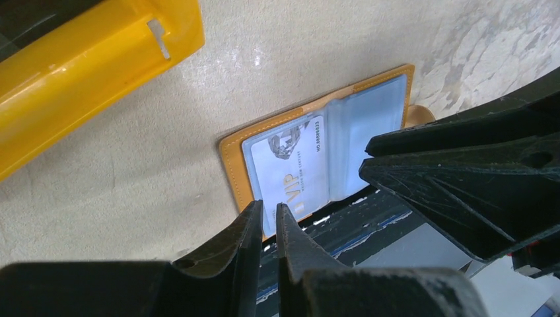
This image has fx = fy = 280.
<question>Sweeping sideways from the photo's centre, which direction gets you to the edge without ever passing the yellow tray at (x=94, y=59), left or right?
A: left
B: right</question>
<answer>B</answer>
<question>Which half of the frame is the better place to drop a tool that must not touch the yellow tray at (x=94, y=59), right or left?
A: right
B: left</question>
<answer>A</answer>
